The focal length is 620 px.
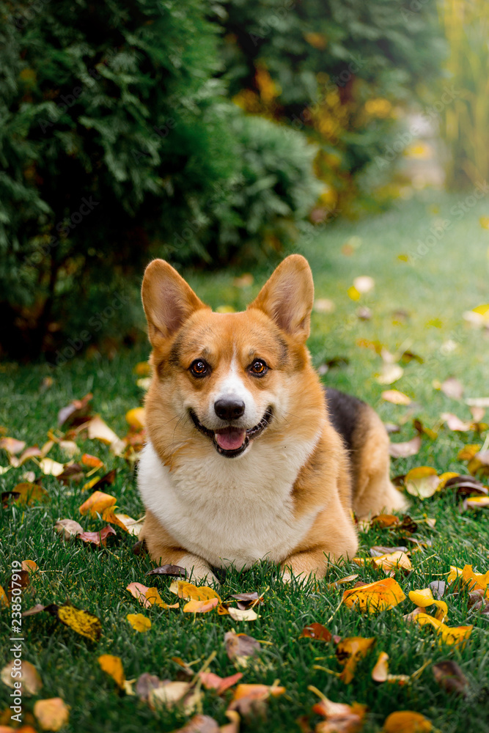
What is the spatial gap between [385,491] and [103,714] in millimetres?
1789

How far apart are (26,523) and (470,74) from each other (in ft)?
35.4

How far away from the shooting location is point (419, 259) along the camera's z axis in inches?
298

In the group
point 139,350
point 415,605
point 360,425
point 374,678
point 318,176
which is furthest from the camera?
point 318,176

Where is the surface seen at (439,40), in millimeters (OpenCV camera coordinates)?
(2901, -4847, 9289)

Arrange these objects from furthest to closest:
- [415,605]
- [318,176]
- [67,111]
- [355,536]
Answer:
[318,176] → [67,111] → [355,536] → [415,605]

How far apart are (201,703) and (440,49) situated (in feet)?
32.4

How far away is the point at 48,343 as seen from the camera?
509 centimetres

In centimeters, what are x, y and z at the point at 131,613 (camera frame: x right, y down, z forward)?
(-38, 83, 210)

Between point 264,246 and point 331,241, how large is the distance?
1532mm

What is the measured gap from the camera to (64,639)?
200cm

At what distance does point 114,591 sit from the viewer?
2.28 meters

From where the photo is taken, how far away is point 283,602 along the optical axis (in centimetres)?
219

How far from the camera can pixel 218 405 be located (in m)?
2.26

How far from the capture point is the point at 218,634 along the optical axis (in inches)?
80.0

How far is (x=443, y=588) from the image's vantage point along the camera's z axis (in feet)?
7.39

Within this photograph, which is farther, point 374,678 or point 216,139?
point 216,139

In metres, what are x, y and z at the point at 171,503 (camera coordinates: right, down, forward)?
(-0.29, 0.54, 2.46)

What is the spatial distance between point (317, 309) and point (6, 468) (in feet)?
11.3

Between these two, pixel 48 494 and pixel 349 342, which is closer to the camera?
pixel 48 494

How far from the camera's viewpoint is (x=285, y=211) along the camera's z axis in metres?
6.86

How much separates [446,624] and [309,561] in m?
0.55

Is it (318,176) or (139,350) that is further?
(318,176)
